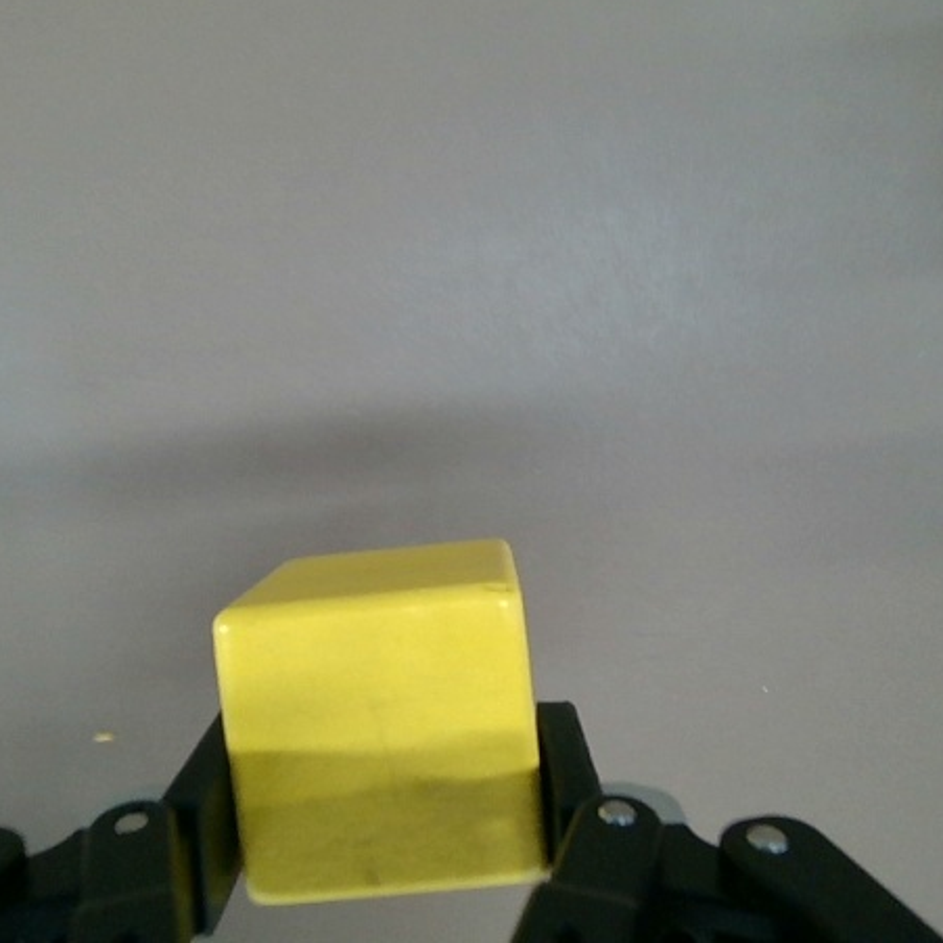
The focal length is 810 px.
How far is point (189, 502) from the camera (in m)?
0.37
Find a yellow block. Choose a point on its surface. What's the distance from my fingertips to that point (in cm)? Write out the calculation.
Where the fingertips would meet: pixel (399, 739), depth ≈ 16.4 cm
Yellow block: pixel (375, 670), depth ≈ 13.0 cm
Ahead = object depth − fingertip depth = 13.0 − 16.4 = -3.4 cm
Right of the fingertips ≈ -0.2 cm
Down from the fingertips ≈ -2.3 cm
Total distance = √(ahead² + right² + down²) = √((-3.4)² + (-0.2)² + (-2.3)²) = 4.1 cm
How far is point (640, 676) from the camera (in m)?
0.37
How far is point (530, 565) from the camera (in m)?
0.37
